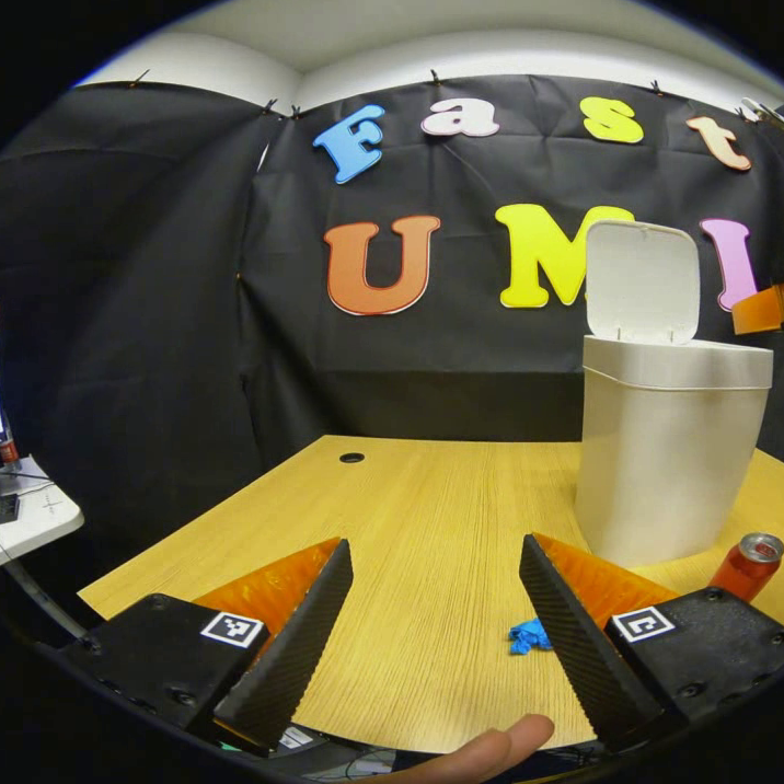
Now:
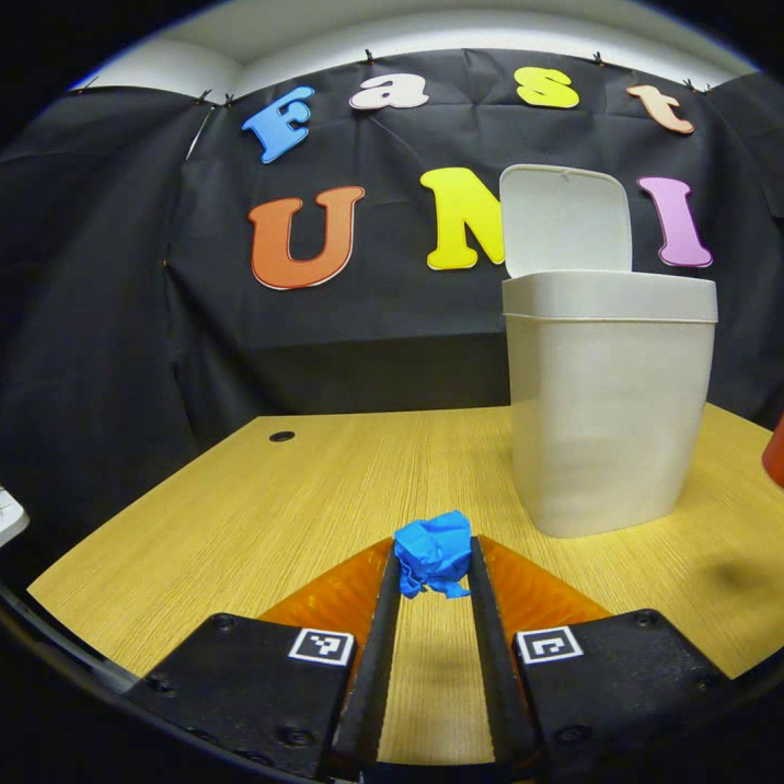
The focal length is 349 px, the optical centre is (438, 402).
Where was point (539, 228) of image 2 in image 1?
[619, 283]
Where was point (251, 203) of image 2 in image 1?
[326, 223]
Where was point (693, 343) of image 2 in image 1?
[751, 406]
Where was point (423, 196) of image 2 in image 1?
[497, 232]
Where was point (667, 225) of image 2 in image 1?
[726, 269]
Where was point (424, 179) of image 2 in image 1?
[498, 214]
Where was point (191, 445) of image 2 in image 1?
[252, 455]
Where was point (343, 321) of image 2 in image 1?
[418, 350]
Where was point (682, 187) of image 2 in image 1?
[742, 230]
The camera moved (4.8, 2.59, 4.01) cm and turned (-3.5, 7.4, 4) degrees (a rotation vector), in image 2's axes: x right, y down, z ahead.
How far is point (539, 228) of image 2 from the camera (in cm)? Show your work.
Same point in image 1: (619, 283)
Lens distortion: too large to triangulate
Depth ≈ 37.1 cm
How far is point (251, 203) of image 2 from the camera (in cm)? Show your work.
Same point in image 1: (326, 223)
Lens distortion: too large to triangulate
Depth ≈ 63.6 cm
